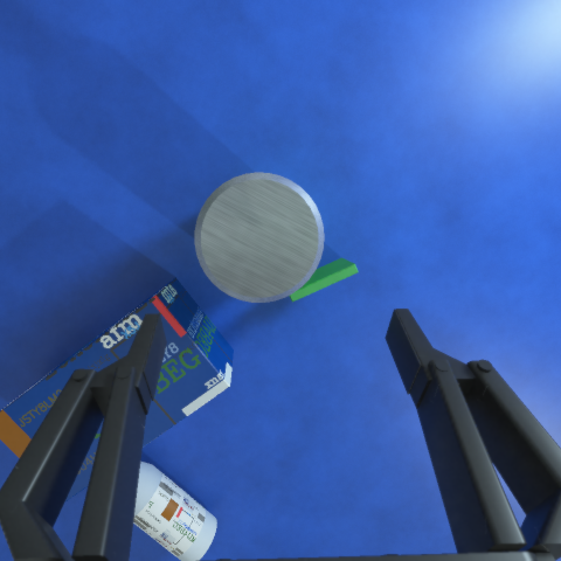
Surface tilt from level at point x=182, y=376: 0°
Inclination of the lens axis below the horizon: 78°
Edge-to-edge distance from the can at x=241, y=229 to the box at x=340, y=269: 1.6 centimetres
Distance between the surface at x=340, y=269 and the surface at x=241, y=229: 11.0 centimetres
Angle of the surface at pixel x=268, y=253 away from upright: 90°
